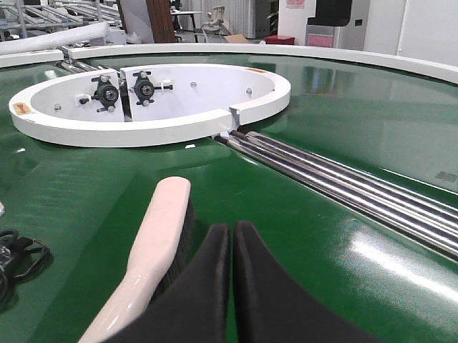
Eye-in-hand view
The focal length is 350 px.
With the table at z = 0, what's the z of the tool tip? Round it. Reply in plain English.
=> The tips are 0.16 meters up.
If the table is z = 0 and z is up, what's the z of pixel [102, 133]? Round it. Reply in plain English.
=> It's 0.03 meters up.
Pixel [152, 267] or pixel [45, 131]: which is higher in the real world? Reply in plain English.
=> Pixel [152, 267] is higher.
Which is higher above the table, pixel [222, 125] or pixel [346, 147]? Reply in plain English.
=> Pixel [222, 125] is higher.
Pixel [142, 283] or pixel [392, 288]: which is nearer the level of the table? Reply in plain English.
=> It's pixel [392, 288].
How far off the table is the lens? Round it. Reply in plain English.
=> It's 0.24 meters up.
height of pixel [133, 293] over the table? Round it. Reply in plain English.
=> Its height is 0.07 meters.
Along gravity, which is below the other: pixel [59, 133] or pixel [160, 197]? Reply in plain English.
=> Pixel [59, 133] is lower.
